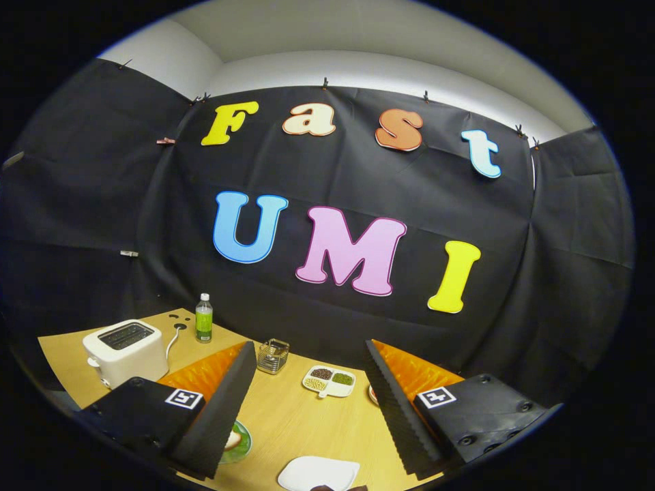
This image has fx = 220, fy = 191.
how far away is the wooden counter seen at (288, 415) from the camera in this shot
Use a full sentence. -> Along the camera's viewing axis, the wooden counter seen at (288, 415) is 38.4 centimeters out.
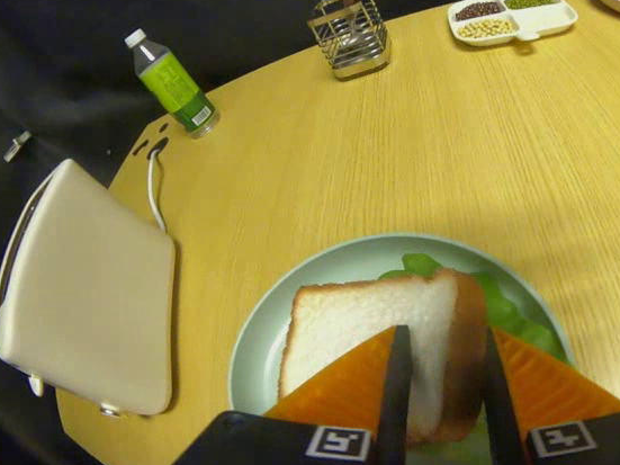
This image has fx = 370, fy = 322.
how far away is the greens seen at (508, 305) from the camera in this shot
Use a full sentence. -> Along the camera's viewing axis, the greens seen at (508, 305) is 17.4 centimeters out.
